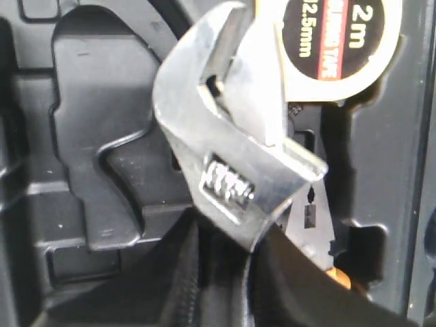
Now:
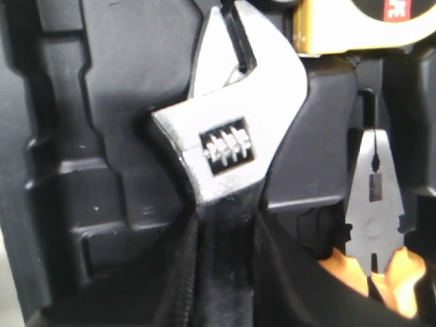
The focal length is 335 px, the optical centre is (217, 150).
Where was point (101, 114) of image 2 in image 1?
[66, 148]
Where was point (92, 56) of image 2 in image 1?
[61, 96]
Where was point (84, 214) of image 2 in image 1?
[48, 231]
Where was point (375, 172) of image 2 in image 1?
[310, 203]
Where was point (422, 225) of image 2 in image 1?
[353, 248]
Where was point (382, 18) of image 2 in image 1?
[317, 77]
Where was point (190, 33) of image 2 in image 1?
[150, 82]
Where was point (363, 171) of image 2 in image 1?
[300, 202]
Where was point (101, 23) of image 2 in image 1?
[70, 70]
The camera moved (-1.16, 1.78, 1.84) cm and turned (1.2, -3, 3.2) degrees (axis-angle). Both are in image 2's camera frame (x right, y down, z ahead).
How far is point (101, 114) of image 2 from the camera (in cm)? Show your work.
Match in image 1: (66, 148)
Lens distortion: small
Corrected for the turn = (66, 148) rotated by (-1.2, 3, -3.2) degrees = (87, 163)
Shift in y = 163 - 114 = 49 px
Pixels from centre = 163 - 150 = 13 px
Depth = (focal length × move down - pixels from centre × move ahead) / shift = (335 × 1.78 - 13 × 1.84) / 49 = (596.3 - 23.92) / 49 = 572.38 / 49 = 11.7 cm
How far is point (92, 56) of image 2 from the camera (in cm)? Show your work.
Match in image 1: (61, 96)
Lens distortion: small
Corrected for the turn = (61, 96) rotated by (-1.2, 3, -3.2) degrees = (80, 112)
Shift in y = 112 - 56 = 56 px
Pixels from centre = 112 - 150 = -38 px
Depth = (focal length × move down - pixels from centre × move ahead) / shift = (335 × 1.78 - (-38) × 1.84) / 56 = (596.3 - (-69.92)) / 56 = 666.22 / 56 = 11.9 cm
